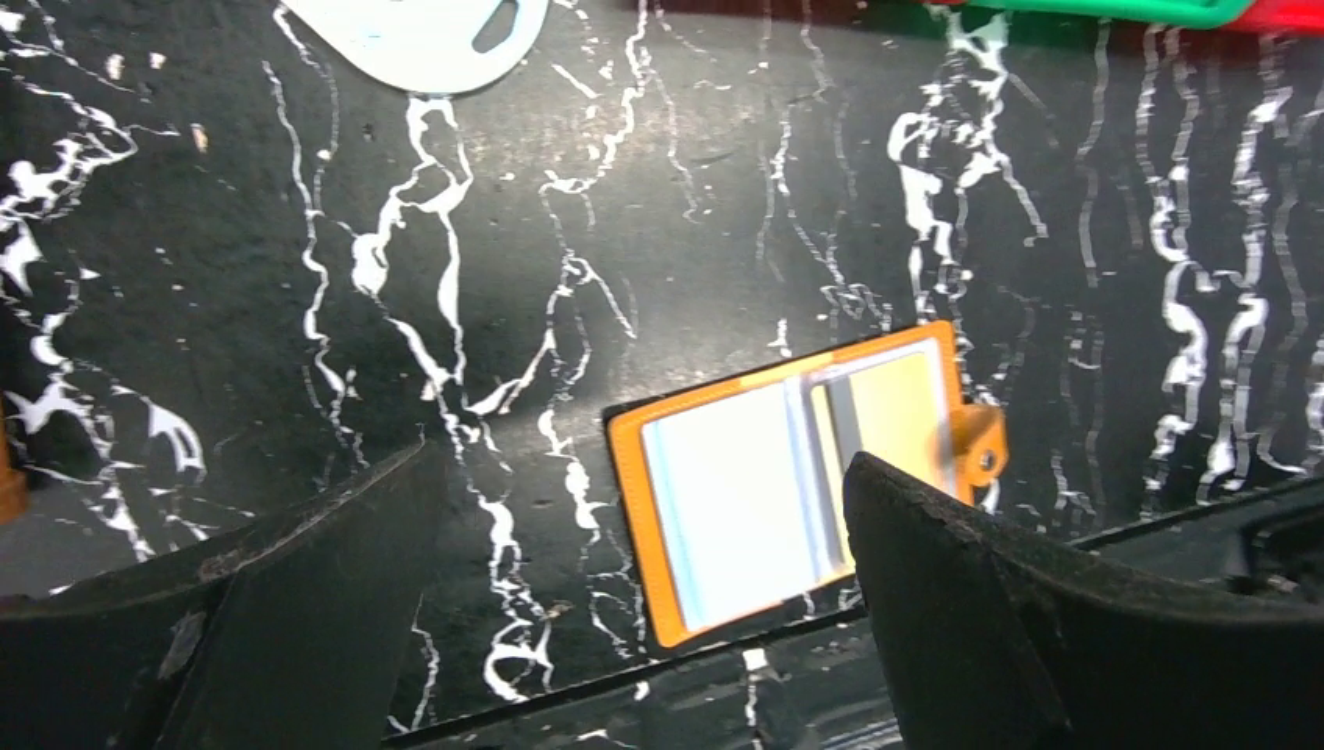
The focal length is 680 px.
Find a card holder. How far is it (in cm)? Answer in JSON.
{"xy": [628, 469], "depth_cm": 26.7}
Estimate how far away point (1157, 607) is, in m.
0.065
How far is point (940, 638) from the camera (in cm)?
9.9
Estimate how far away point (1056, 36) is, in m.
0.286
